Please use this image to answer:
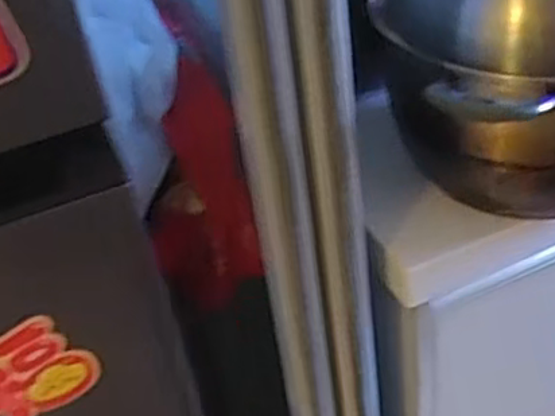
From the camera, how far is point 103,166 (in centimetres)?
49.4

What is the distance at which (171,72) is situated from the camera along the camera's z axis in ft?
2.330

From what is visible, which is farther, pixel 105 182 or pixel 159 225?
pixel 159 225

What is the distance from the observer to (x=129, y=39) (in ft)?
2.303

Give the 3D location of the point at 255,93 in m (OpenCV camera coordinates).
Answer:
(-0.015, -0.081, 0.589)

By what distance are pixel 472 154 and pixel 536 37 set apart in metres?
0.115

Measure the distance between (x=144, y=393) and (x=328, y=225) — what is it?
25.2 centimetres

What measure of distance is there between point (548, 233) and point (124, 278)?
1.262 feet

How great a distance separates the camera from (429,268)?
71.7 centimetres

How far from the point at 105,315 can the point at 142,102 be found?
0.621 ft

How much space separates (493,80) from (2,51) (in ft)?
1.163

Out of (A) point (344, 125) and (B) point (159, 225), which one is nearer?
(A) point (344, 125)

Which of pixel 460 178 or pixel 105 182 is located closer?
pixel 105 182

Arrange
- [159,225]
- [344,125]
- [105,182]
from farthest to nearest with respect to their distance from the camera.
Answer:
[159,225], [344,125], [105,182]

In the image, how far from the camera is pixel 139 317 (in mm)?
753

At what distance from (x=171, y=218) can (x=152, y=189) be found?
0.105 ft

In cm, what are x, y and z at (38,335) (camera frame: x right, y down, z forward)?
(-14.7, 8.0, 53.5)

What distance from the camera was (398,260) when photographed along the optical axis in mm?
713

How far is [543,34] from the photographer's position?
0.621m

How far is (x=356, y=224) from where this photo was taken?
73.5 cm

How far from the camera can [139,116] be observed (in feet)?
2.338

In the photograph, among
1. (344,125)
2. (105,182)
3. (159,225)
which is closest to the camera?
(105,182)

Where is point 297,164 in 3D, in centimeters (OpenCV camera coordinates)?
(1.6, -3.4, 65.4)
